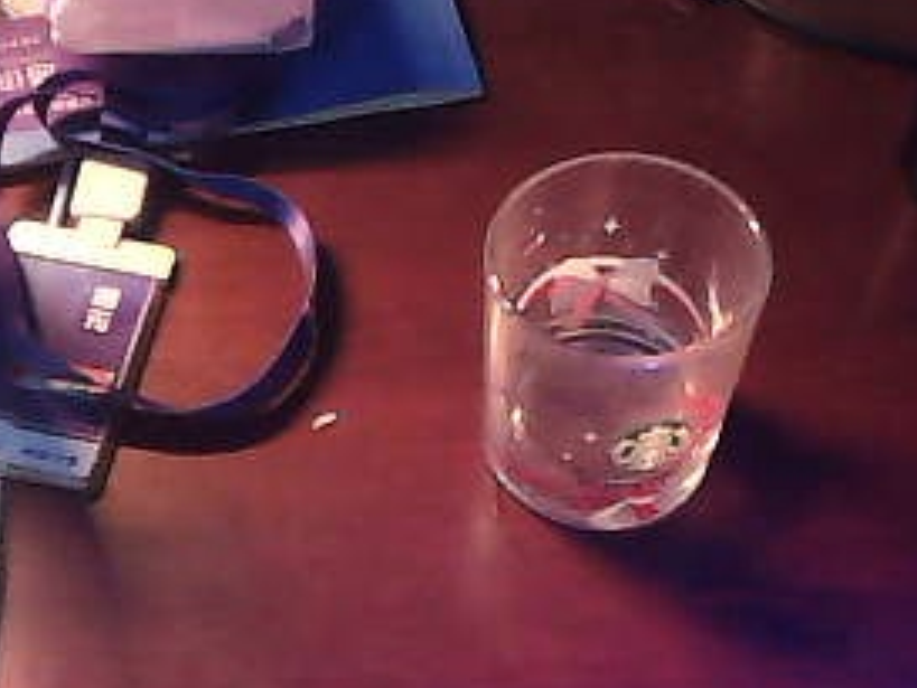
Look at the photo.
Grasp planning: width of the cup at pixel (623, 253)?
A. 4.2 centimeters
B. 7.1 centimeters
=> B. 7.1 centimeters
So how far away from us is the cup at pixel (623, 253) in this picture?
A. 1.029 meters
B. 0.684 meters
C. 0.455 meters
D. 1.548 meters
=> C. 0.455 meters
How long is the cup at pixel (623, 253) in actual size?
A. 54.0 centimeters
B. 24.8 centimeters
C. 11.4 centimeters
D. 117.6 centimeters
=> C. 11.4 centimeters
